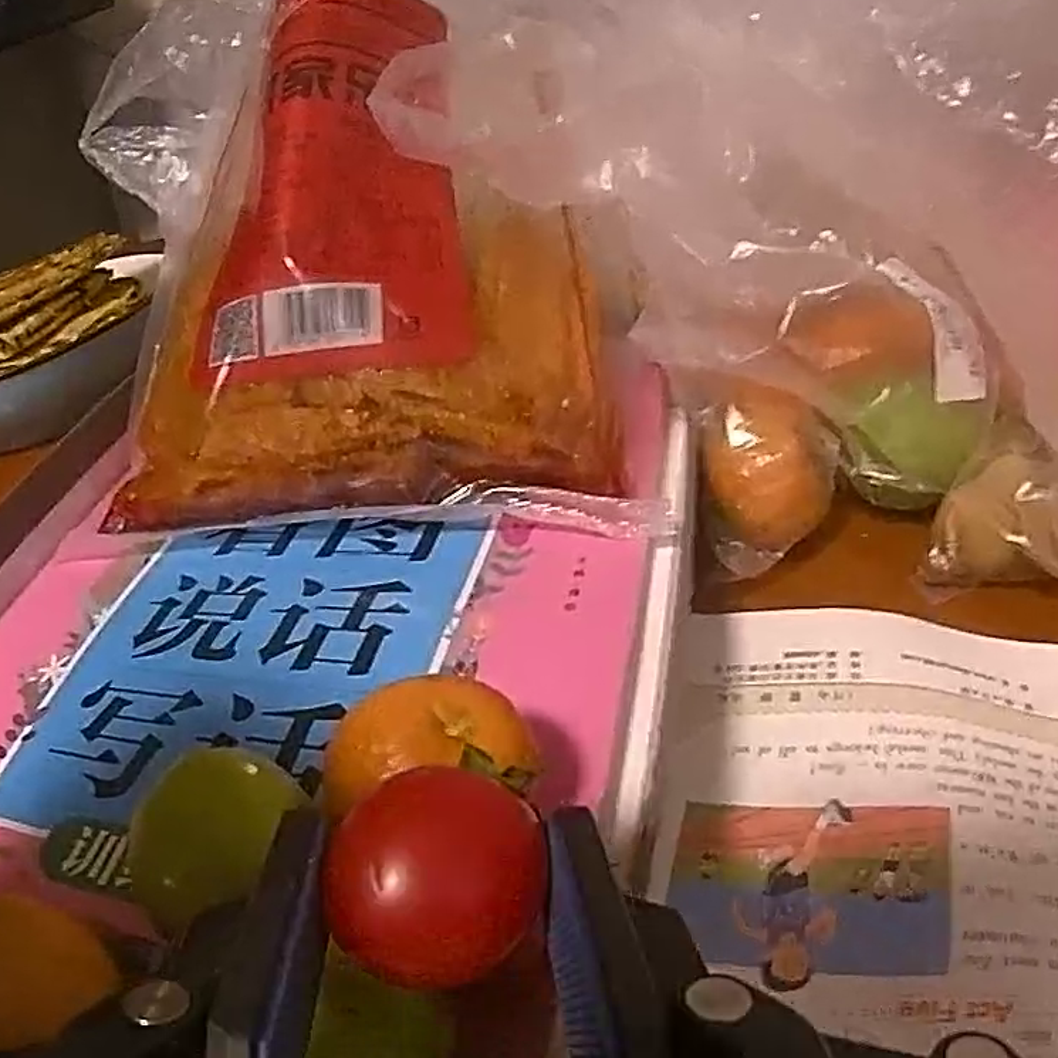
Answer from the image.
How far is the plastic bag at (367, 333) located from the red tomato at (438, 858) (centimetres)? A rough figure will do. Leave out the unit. 19
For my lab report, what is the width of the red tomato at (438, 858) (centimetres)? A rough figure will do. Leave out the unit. 3
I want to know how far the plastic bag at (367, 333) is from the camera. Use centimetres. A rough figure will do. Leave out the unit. 25
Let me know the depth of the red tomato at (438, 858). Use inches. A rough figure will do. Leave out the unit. 4
